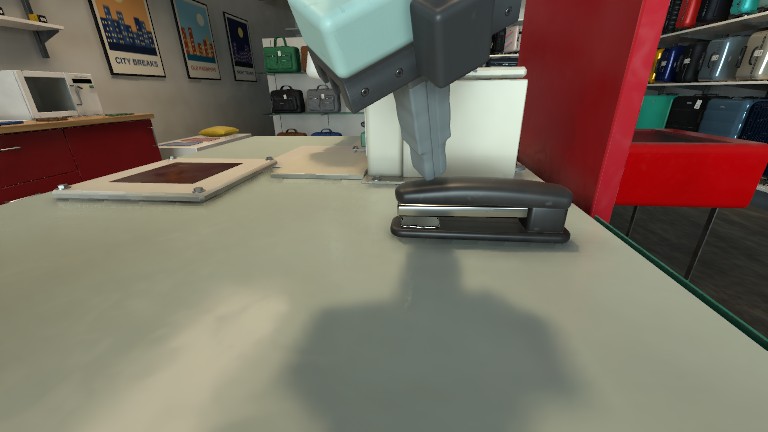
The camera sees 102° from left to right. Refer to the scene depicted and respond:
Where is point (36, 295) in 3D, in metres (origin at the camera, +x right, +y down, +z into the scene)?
(-0.221, 0.051, 0.198)

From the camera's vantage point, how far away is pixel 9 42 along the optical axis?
2.12 meters

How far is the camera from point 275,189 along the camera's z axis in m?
0.41

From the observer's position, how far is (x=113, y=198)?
0.37 metres

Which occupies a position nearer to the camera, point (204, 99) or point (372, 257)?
point (372, 257)

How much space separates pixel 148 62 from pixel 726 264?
16.579 feet

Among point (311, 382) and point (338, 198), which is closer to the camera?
point (311, 382)

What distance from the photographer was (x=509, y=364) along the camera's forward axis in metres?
0.14

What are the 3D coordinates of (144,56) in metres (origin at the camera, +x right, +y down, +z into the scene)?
(-2.400, -1.598, 3.122)

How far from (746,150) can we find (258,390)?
86.33 inches

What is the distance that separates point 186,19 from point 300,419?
4836 millimetres

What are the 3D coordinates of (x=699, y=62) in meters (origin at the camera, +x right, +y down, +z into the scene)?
(3.476, -1.691, 3.432)

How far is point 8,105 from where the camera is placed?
1889mm

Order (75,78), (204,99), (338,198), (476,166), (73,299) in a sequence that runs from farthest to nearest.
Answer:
(204,99) > (75,78) > (476,166) > (338,198) > (73,299)

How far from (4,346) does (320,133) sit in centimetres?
387.6

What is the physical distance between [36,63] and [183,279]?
337.0 centimetres

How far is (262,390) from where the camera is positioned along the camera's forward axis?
133 millimetres

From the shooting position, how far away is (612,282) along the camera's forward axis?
0.20 metres

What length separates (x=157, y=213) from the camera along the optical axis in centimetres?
33.1

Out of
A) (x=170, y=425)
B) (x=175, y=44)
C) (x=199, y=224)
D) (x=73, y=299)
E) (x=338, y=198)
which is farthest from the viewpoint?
(x=175, y=44)

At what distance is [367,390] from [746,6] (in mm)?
5126

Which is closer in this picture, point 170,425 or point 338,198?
point 170,425

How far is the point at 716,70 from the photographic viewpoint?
10.723ft
